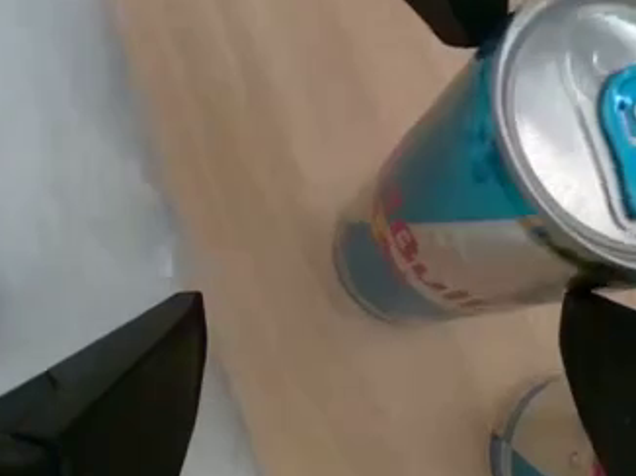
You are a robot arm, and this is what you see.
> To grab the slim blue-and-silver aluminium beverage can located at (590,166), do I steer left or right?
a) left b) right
b)
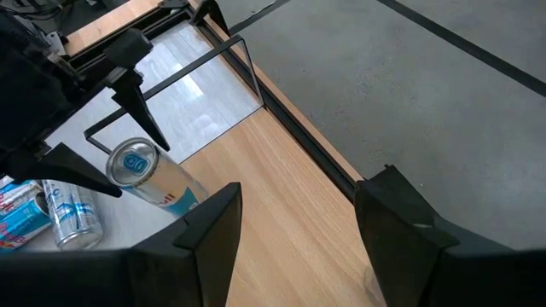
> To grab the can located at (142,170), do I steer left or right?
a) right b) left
b)
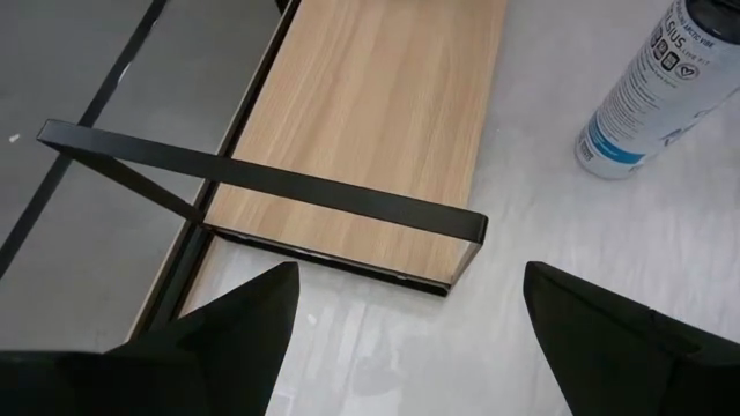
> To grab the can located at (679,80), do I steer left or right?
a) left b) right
b)
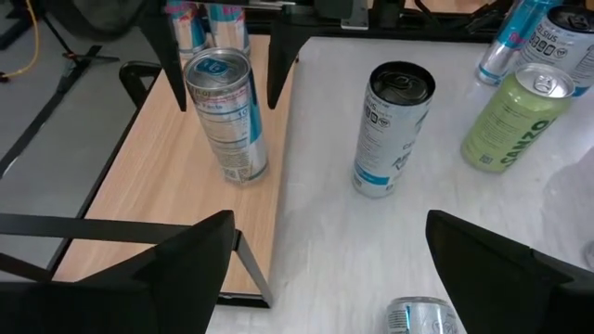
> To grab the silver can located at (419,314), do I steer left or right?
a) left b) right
b)
